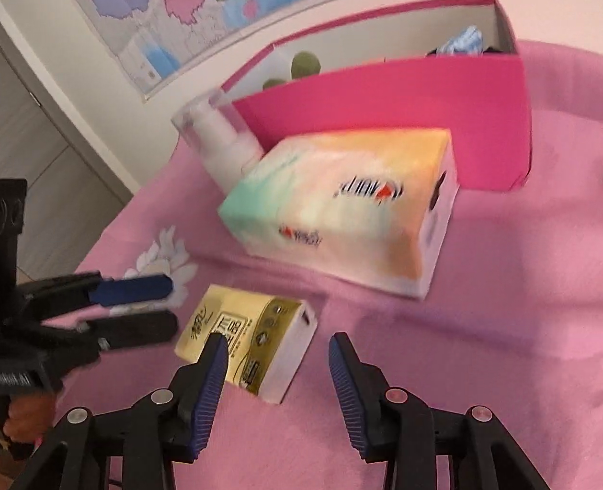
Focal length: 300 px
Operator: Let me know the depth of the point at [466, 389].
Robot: Roughly 10.1 centimetres from the viewpoint.
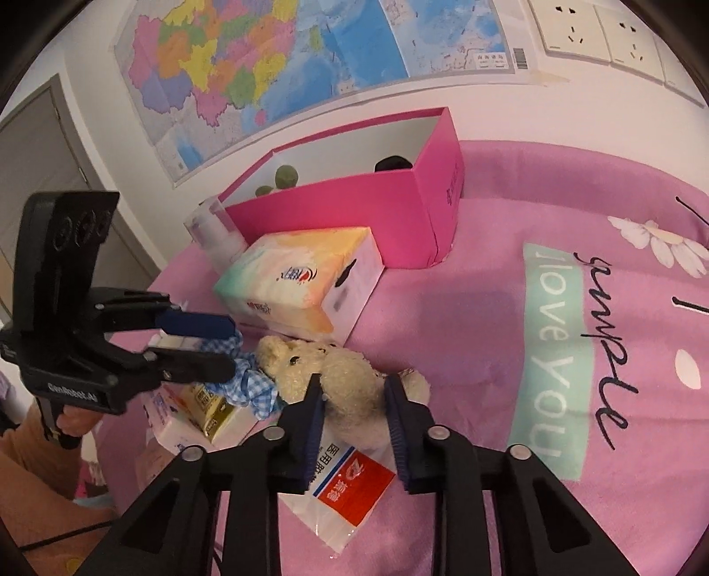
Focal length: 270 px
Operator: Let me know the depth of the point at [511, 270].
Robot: Roughly 18.6 centimetres from the viewpoint.
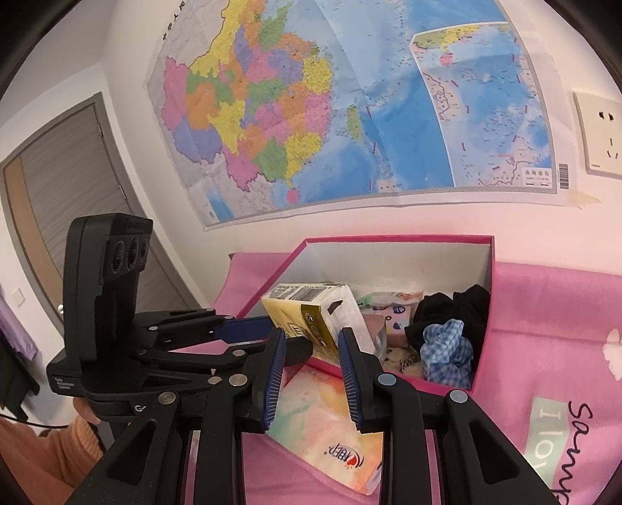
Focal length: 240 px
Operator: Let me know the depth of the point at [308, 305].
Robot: Roughly 12.4 centimetres from the viewpoint.
